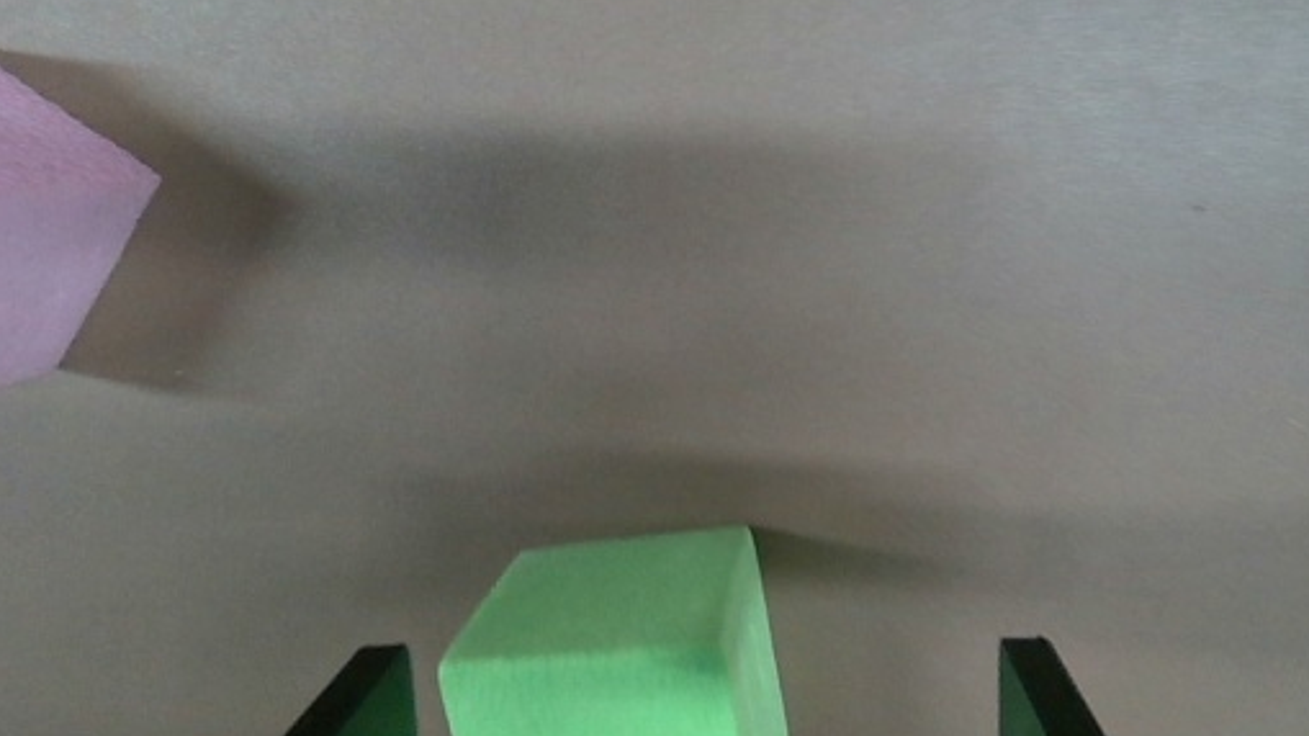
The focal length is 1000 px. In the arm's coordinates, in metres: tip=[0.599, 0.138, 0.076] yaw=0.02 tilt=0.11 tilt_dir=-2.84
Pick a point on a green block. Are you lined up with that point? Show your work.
Green block: pixel (623, 714)
Where the gripper would land: (717, 629)
Gap right in the image ~ -0.016 m
Gap up in the image ~ -0.015 m
Image right, in the arm's axes = (cos(yaw), sin(yaw)) = (cos(0.02), sin(0.02)) = (1.000, 0.020)
Image up, in the arm's axes = (-sin(yaw), cos(yaw)) = (-0.020, 1.000)
Move = gap right * image right + gap up * image up = -0.016 * (1.000, 0.020) + (-0.015) * (-0.020, 1.000) = (-0.016, -0.015) m
Target = tip + move = (0.599, 0.138) + (-0.016, -0.015) = (0.583, 0.123) m
Distance to move = sqrt((-0.016)**2 + (-0.015)**2) = 0.022 m
Lined up (within 0.02 m)? 0.022 >= 0.02, so no
